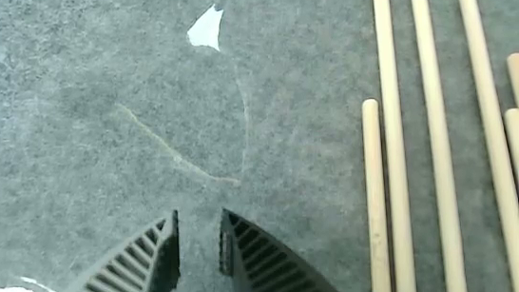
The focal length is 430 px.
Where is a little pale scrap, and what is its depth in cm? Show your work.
Pixel: (207, 29)
Opposite edges: (192, 25), (219, 27)
Size in the image = √((219 − 192)² + (27 − 25)²) = 27 px
Actual size ≈ 1.1 cm
Distance from the camera = focal length × actual size / size in the image = 430 × 1.1 / 27 = 17.5 cm
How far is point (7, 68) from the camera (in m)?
0.18
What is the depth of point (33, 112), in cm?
17.1
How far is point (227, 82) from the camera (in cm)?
17.1
